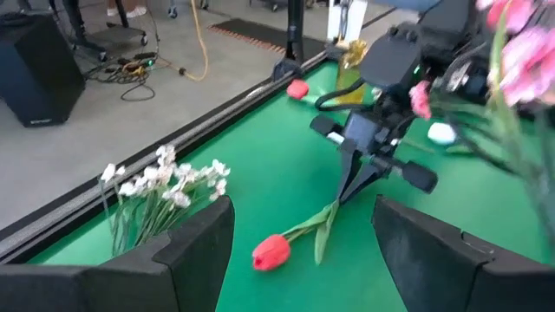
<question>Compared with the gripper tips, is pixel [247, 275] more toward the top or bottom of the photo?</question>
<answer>bottom</answer>
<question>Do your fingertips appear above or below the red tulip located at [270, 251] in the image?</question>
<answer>above</answer>
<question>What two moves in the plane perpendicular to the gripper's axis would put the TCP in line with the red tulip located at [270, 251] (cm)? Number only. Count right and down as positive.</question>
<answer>(-2.1, 15.9)</answer>
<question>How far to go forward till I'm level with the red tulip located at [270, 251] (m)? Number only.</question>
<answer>0.175</answer>
